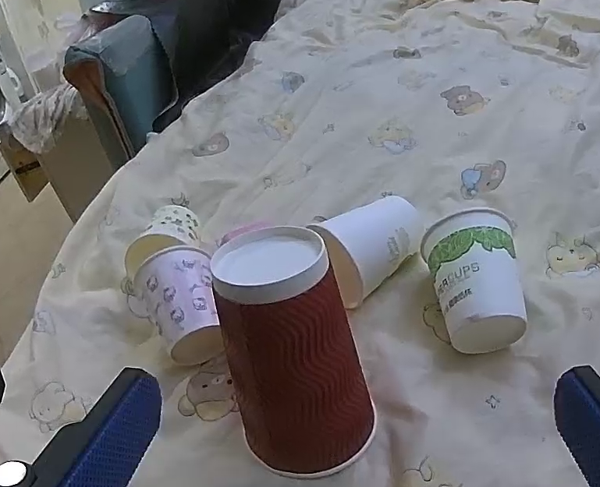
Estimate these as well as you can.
### depth of the spot at [0, 290]
Answer in inches.
60.5 inches

### How far is the spot at [464, 365] from me, looking through this camera in inches?
11.9 inches

### Camera distance of the spot at [260, 246] in inches?
9.8 inches

### Which is farther away in this picture, the spot at [326, 319] or the spot at [295, 5]?
the spot at [295, 5]

